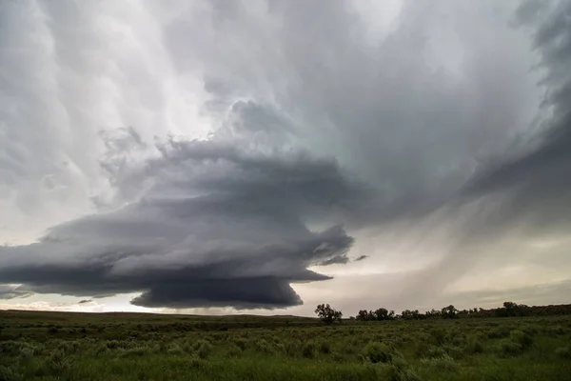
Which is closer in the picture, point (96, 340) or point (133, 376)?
point (133, 376)

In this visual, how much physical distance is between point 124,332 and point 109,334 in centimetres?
284

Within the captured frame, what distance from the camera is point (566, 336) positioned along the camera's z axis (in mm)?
29578

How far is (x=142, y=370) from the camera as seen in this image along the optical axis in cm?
1706

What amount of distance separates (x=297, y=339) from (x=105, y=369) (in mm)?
26275

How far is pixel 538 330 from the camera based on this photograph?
1507 inches

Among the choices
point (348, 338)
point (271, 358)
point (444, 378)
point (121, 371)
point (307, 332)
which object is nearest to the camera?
point (444, 378)

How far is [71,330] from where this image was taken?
219ft

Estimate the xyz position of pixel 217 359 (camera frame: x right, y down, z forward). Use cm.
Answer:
(-381, 947, 2092)

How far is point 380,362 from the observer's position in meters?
17.7

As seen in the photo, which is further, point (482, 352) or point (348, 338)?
point (348, 338)

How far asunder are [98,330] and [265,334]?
1529 inches

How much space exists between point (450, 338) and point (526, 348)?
931 centimetres

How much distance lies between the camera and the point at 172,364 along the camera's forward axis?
1875 centimetres

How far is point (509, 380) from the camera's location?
45.2 ft

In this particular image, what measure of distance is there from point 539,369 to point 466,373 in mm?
3336

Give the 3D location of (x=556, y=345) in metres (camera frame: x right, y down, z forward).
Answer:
(16.80, 9.59, 23.16)

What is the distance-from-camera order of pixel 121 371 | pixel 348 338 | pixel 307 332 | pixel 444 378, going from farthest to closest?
pixel 307 332, pixel 348 338, pixel 121 371, pixel 444 378

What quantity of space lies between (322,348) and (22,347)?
24.9 metres

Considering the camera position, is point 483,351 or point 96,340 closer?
point 483,351

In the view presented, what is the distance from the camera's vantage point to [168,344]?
35.6m

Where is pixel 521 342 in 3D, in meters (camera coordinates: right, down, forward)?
(15.83, 10.20, 25.09)

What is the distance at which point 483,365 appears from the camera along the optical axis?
18016 mm
